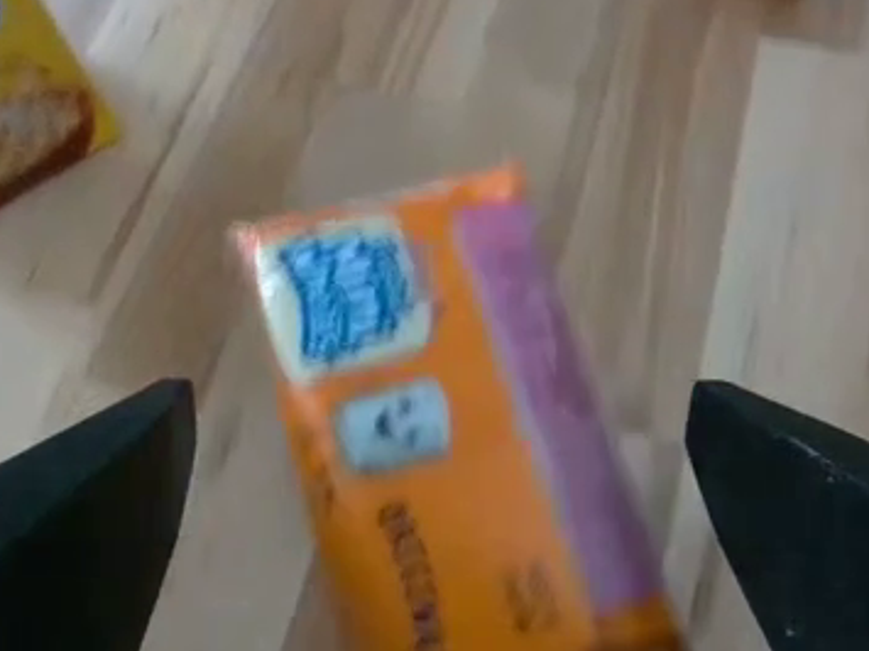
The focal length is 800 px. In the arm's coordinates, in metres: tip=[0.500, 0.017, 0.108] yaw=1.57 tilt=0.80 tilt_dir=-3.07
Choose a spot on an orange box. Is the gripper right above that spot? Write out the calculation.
Orange box: at (449, 444)
Spot straight below the gripper: (452, 419)
Gap right in the image ≈ -0.001 m
Gap up in the image ≈ -0.006 m
Image right, in the arm's axes = (cos(yaw), sin(yaw)) = (cos(1.57), sin(1.57)) = (0.001, 1.000)
Image up, in the arm's axes = (-sin(yaw), cos(yaw)) = (-1.000, 0.001)
Move = gap right * image right + gap up * image up = -0.001 * (0.001, 1.000) + (-0.006) * (-1.000, 0.001) = (0.006, -0.001) m
Goal = tip + move = (0.500, 0.017) + (0.006, -0.001) = (0.506, 0.016) m
Distance to move = sqrt(0.006^2 + (-0.001)^2) = 0.006 m
Lined up (within 0.02 m)? 0.006 < 0.02, so yes
